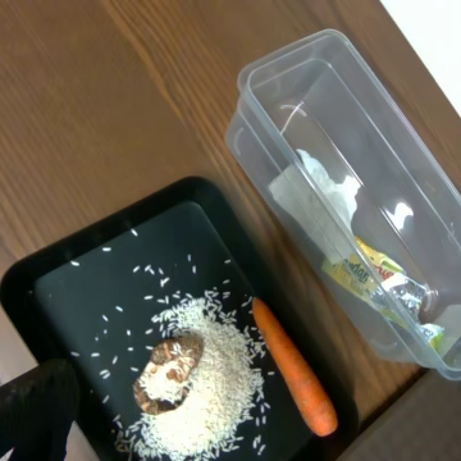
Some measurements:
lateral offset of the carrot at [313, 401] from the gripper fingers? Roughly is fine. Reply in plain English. Roughly 3 centimeters right.
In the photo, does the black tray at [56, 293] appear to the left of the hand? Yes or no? yes
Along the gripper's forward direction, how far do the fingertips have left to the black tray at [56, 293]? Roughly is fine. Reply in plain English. 21 centimeters forward.
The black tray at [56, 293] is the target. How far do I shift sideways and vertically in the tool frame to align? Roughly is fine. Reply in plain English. You'd move 18 centimeters left and 12 centimeters down.
